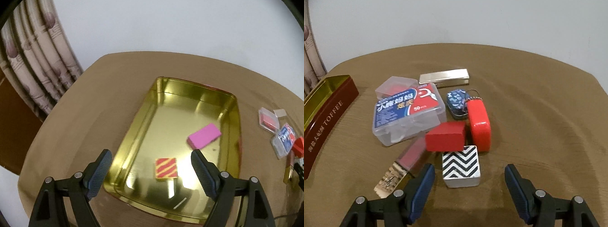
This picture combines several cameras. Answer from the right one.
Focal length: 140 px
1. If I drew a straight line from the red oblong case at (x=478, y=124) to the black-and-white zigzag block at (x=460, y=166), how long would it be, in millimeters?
That's roughly 39 millimeters.
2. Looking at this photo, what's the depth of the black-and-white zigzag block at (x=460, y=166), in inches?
Roughly 4.4 inches.
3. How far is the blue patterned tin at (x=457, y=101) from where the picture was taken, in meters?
Looks like 0.169 meters.
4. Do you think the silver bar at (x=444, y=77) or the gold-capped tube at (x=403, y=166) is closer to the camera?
It's the gold-capped tube.
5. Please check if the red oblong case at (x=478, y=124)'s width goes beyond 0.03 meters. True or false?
False.
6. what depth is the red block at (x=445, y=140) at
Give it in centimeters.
Roughly 10.9 centimeters.
